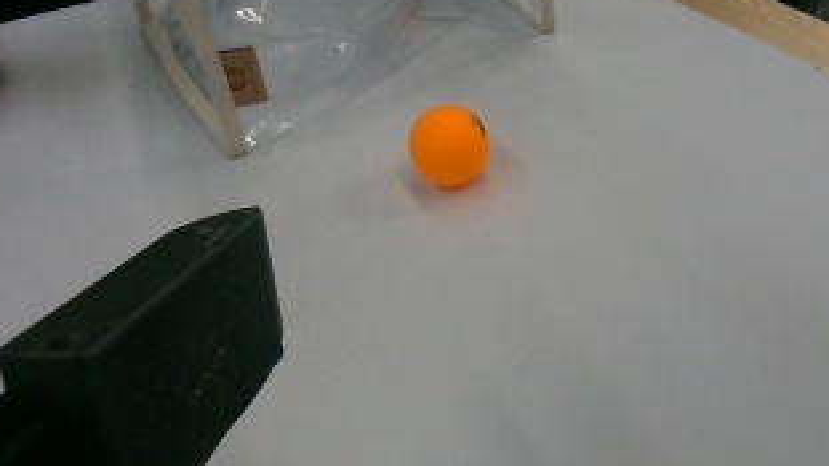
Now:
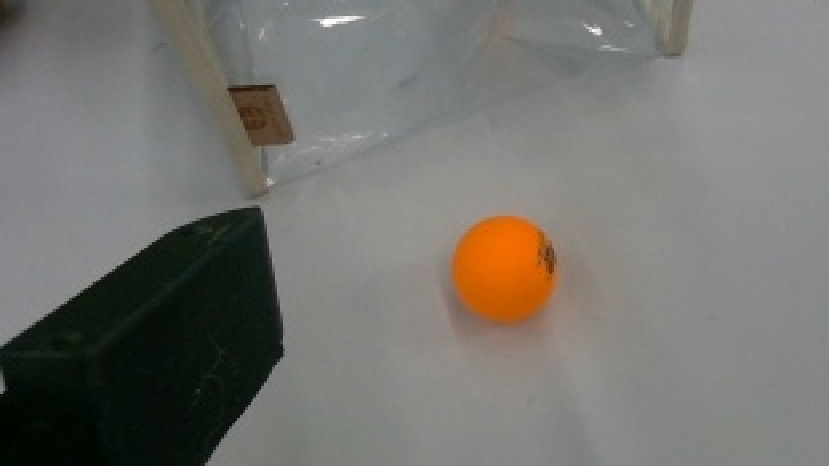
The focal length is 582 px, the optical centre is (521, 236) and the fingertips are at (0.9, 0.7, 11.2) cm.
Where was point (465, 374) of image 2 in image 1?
[431, 227]
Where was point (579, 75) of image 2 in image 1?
[480, 50]
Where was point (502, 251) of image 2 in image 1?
[445, 125]
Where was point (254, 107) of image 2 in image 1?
[237, 68]
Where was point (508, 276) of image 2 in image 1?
[452, 137]
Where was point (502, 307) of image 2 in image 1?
[452, 164]
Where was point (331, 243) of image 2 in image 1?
[308, 173]
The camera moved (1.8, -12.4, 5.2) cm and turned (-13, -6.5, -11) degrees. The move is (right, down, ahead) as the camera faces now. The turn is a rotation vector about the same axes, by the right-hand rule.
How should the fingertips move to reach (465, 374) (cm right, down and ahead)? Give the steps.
Same point in image 1: (431, 227)
Lens distortion: small
Without the rotation = (431, 227) rotated by (13, 6.5, 11) degrees = (512, 82)
Shift in y = 82 - 374 = -292 px
Pixels from centre = 82 - 236 = -154 px
Depth = (focal length * move down - pixels from centre * move ahead) / shift = (582 * (-12.4) - (-154) * 5.2) / (-292) = (-7216.8 - (-800.8)) / (-292) = -6416 / (-292) = 22.0 cm
Right of the camera = (x - centre x) * depth / focal length = (465 - 521) * 22.0 / 582 = -2.1 cm
Down from the camera = (y - centre y) * depth / focal length = (374 - 236) * 22.0 / 582 = 5.2 cm
From the fingertips = (right, down, depth) - fingertips = (-2.1, 5.2, 22.0) - (0.9, 0.7, 11.2) = (-3.0, 4.5, 10.8) cm
Between the fingers? no
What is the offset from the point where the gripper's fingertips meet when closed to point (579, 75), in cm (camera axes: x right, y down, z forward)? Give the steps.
Same point in image 1: (480, 50)
Lens distortion: small
Without the rotation = (480, 50) rotated by (13, 6.5, 11) degrees = (599, -108)
Shift in y = -108 - 75 = -183 px
Pixels from centre = -108 - 236 = -344 px
Depth = (focal length * move down - pixels from centre * move ahead) / shift = (582 * (-12.4) - (-344) * 5.2) / (-183) = (-7216.8 - (-1788.8)) / (-183) = -5428 / (-183) = 29.7 cm
Right of the camera = (x - centre x) * depth / focal length = (579 - 521) * 29.7 / 582 = 3.0 cm
Down from the camera = (y - centre y) * depth / focal length = (75 - 236) * 29.7 / 582 = -8.2 cm
From the fingertips = (right, down, depth) - fingertips = (3.0, -8.2, 29.7) - (0.9, 0.7, 11.2) = (2.1, -8.9, 18.5) cm
Between the fingers? no
